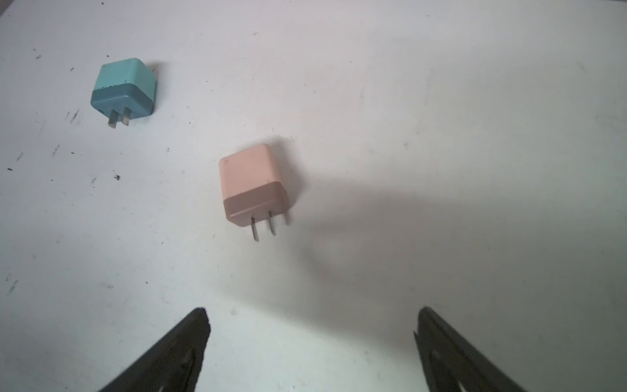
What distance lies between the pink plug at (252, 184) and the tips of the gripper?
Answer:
0.086 m, roughly.
